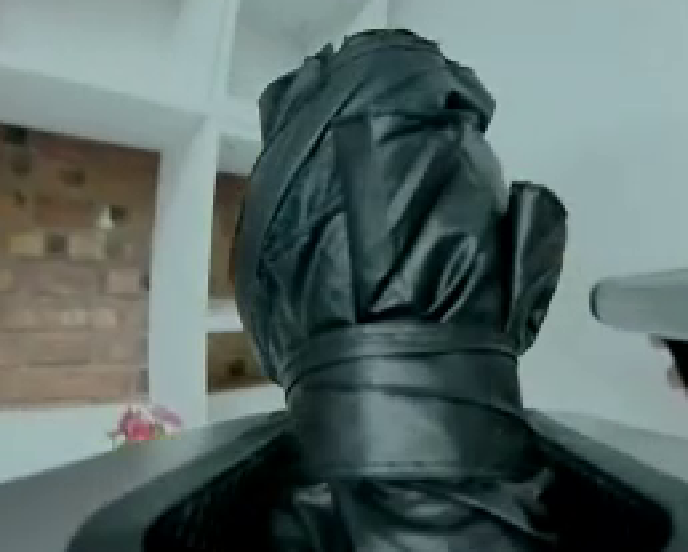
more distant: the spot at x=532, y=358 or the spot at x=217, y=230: The spot at x=217, y=230.
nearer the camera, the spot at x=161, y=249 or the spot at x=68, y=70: The spot at x=68, y=70.
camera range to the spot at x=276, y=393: 84.9 centimeters.
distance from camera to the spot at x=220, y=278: 83.2 centimeters.
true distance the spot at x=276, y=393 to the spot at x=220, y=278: 26.4 centimeters.
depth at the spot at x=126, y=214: 71.0 centimeters.
